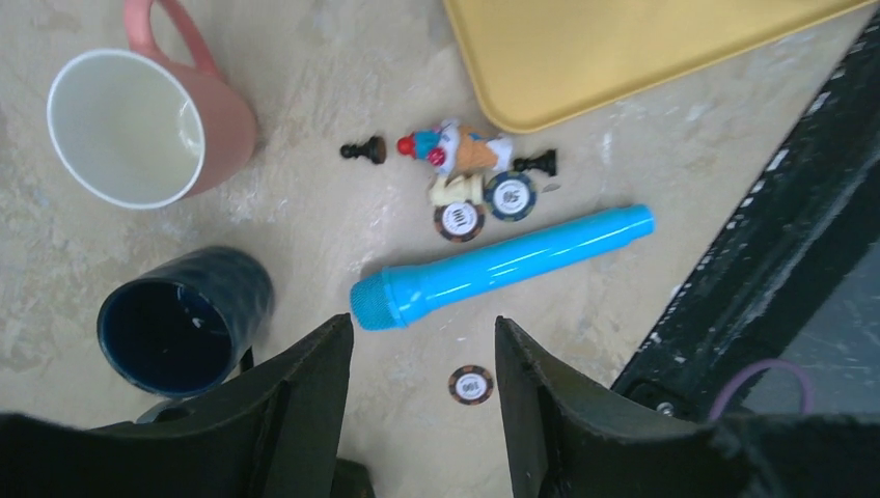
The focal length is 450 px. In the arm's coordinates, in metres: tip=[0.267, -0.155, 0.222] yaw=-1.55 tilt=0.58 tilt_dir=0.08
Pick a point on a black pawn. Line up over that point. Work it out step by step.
Black pawn: at (370, 149)
Going straight down, the gripper lands at: (444, 214)
Error right in the image ≈ -0.052 m
Error up in the image ≈ 0.050 m
Image right, in the arm's axes = (cos(yaw), sin(yaw)) = (cos(-1.55), sin(-1.55)) = (0.021, -1.000)
Image up, in the arm's axes = (-sin(yaw), cos(yaw)) = (1.000, 0.021)
Move = error right * image right + error up * image up = -0.052 * (0.021, -1.000) + 0.050 * (1.000, 0.021) = (0.049, 0.053) m
Goal = tip + move = (0.267, -0.155) + (0.049, 0.053) = (0.316, -0.102) m
Length of the move = sqrt(0.049^2 + 0.053^2) = 0.072 m
Lined up before the move (within 0.02 m)? 0.072 >= 0.02, so no
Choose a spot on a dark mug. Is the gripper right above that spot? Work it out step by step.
Dark mug: at (185, 316)
Going straight down, the gripper lands at: (444, 214)
Error right in the image ≈ -0.211 m
Error up in the image ≈ -0.084 m
Image right, in the arm's axes = (cos(yaw), sin(yaw)) = (cos(-1.55), sin(-1.55)) = (0.021, -1.000)
Image up, in the arm's axes = (-sin(yaw), cos(yaw)) = (1.000, 0.021)
Move = error right * image right + error up * image up = -0.211 * (0.021, -1.000) + (-0.084) * (1.000, 0.021) = (-0.088, 0.209) m
Goal = tip + move = (0.267, -0.155) + (-0.088, 0.209) = (0.179, 0.054) m
Length of the move = sqrt((-0.088)^2 + 0.209^2) = 0.227 m
Lined up (within 0.02 m)? 0.227 >= 0.02, so no
